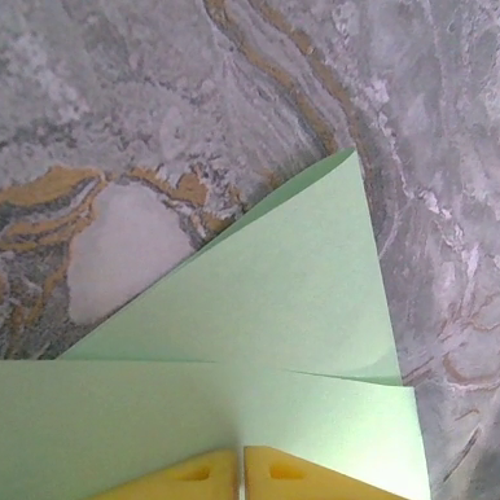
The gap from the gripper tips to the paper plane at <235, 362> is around 0.024 meters.
